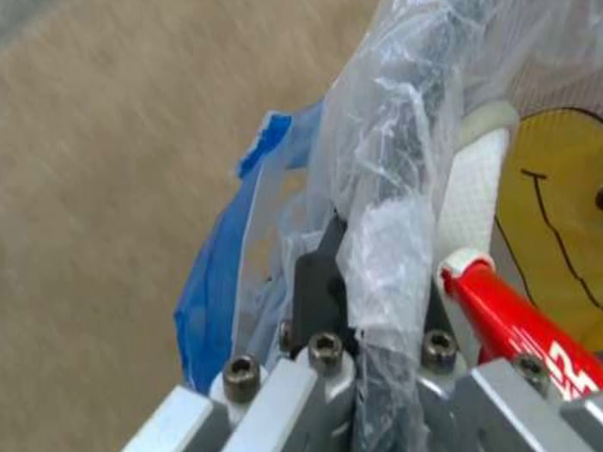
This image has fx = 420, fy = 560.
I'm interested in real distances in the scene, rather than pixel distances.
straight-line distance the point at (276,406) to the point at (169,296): 36.0 cm
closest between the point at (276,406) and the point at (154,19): The point at (276,406)
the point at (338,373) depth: 9.6 cm
